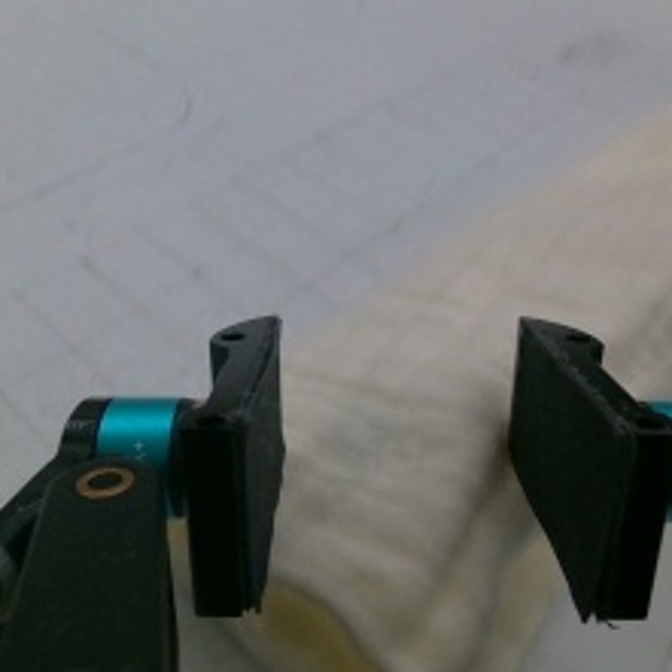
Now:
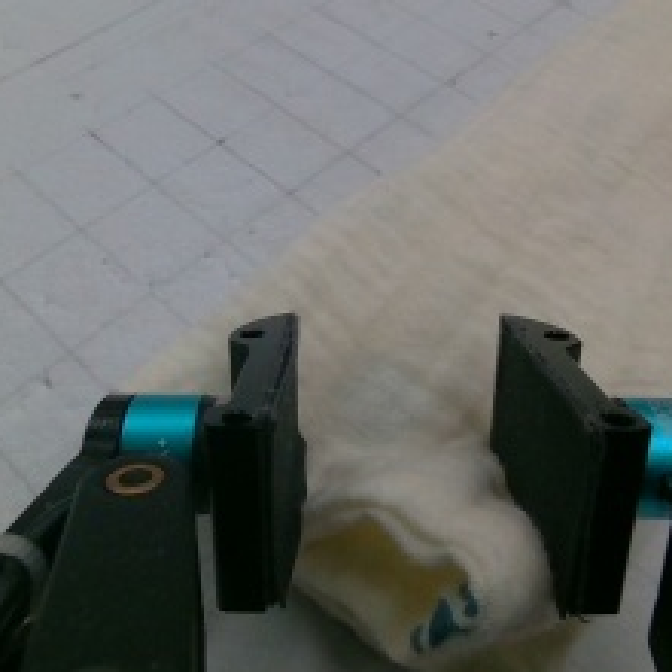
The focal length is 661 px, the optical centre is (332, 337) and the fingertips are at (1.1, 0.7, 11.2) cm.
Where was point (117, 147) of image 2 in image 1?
[106, 273]
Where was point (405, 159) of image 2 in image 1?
[356, 293]
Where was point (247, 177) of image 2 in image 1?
[220, 305]
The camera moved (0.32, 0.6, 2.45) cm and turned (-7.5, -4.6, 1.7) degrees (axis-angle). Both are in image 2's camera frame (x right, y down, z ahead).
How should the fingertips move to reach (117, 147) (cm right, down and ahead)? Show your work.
Match in image 1: (106, 273)
Lens distortion: small
With the camera's turn undone = (106, 273) rotated by (7.5, 4.6, -1.7) degrees = (157, 193)
Parallax in y = 193 - 147 = 46 px
Pixels from centre = 193 - 337 = -144 px
Depth = (focal length · move down - pixels from centre · move ahead) / parallax = (661 · 0.6 - (-144) · 2.45) / 46 = (396.6 - (-352.8)) / 46 = 749.4 / 46 = 16.3 cm
Right of the camera = (x - centre x) · depth / focal length = (117 - 332) · 16.3 / 661 = -5.3 cm
Down from the camera = (y - centre y) · depth / focal length = (147 - 337) · 16.3 / 661 = -4.7 cm
Offset = (right, down, depth) - fingertips = (-5.3, -4.7, 16.3) - (1.1, 0.7, 11.2) = (-6.4, -5.4, 5.1) cm
Is that point where the fingertips would close? no
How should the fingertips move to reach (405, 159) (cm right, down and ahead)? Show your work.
Match in image 1: (356, 293)
Lens distortion: small
With the camera's turn undone = (356, 293) rotated by (7.5, 4.6, -1.7) degrees = (408, 203)
Parallax in y = 203 - 159 = 44 px
Pixels from centre = 203 - 337 = -134 px
Depth = (focal length · move down - pixels from centre · move ahead) / parallax = (661 · 0.6 - (-134) · 2.45) / 44 = (396.6 - (-328.3)) / 44 = 724.9 / 44 = 16.5 cm
Right of the camera = (x - centre x) · depth / focal length = (405 - 332) · 16.5 / 661 = 1.8 cm
Down from the camera = (y - centre y) · depth / focal length = (159 - 337) · 16.5 / 661 = -4.4 cm
Offset = (right, down, depth) - fingertips = (1.8, -4.4, 16.5) - (1.1, 0.7, 11.2) = (0.7, -5.1, 5.3) cm
Is that point where the fingertips would close? no
